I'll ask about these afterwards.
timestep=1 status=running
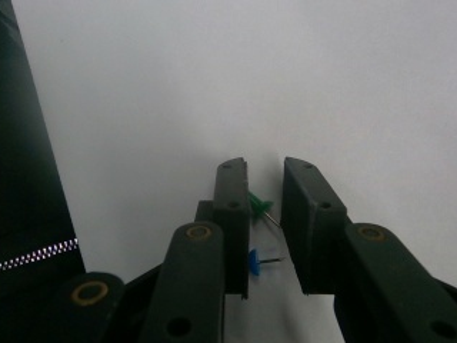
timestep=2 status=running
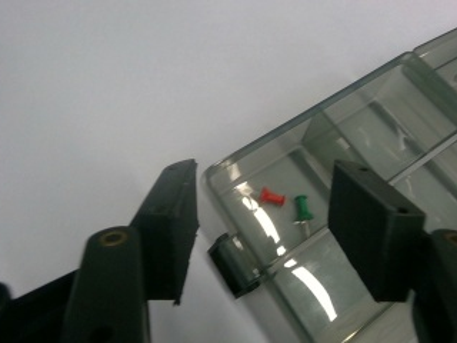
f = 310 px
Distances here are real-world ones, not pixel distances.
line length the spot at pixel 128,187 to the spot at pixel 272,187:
7.9 centimeters
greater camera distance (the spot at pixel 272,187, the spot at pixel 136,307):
The spot at pixel 272,187
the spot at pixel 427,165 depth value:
17.9 centimeters
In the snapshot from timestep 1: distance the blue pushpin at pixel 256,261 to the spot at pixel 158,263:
3.7 centimeters
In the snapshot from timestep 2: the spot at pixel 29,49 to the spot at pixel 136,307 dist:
21.7 centimeters
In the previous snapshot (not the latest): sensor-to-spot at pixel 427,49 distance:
11.5 centimeters
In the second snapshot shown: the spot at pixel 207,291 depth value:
15.3 centimeters
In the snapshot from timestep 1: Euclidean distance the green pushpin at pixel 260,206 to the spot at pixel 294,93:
4.5 centimeters
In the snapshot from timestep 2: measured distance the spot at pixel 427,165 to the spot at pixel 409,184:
1.8 centimeters
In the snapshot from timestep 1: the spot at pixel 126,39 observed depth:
12.8 centimeters
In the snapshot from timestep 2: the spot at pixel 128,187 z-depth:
17.2 centimeters
